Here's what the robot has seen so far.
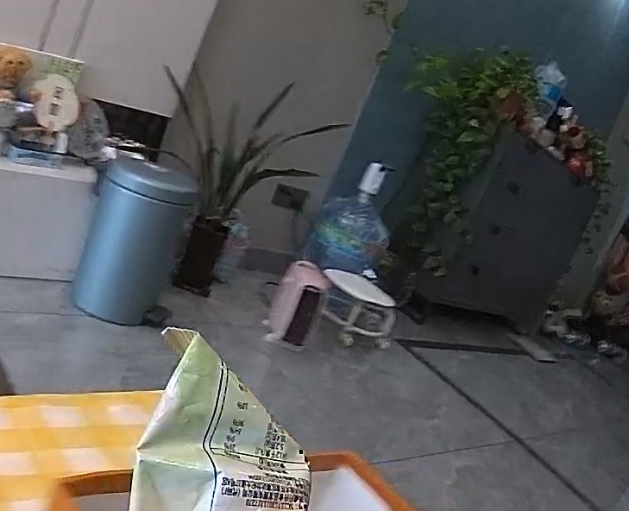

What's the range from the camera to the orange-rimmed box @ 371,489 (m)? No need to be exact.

0.4

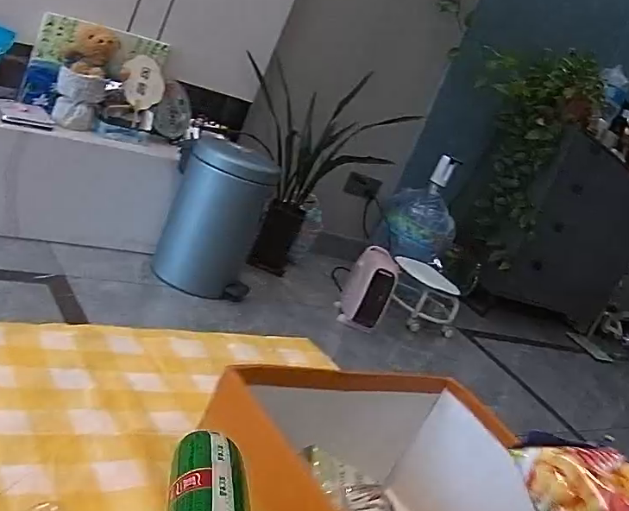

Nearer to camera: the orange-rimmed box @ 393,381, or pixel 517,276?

orange-rimmed box @ 393,381

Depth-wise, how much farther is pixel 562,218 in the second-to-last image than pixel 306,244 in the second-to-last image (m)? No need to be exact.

0.7

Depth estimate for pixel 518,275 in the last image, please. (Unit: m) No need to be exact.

2.8

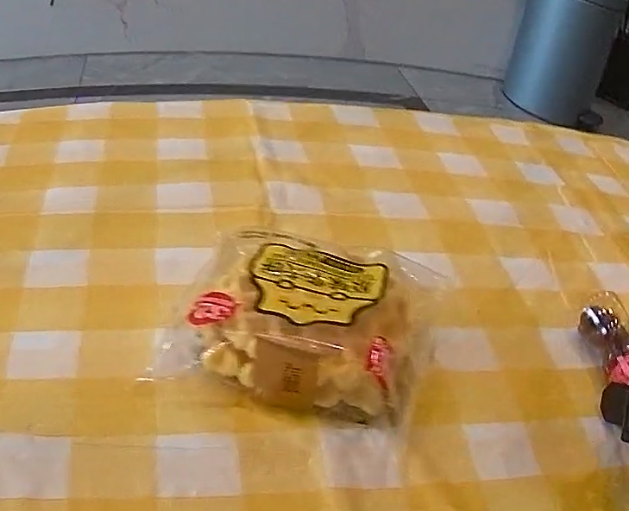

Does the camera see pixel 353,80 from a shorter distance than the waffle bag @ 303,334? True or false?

False.

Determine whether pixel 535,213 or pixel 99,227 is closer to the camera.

pixel 99,227

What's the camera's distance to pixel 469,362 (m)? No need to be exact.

0.3

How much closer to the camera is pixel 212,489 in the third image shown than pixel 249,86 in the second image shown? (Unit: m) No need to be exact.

1.9

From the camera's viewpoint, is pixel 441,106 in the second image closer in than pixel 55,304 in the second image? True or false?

False.

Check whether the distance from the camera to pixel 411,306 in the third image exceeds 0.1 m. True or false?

True.

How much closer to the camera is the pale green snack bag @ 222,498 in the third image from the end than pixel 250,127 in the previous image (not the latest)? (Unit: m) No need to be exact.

2.0

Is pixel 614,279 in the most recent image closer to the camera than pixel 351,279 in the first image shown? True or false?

True.

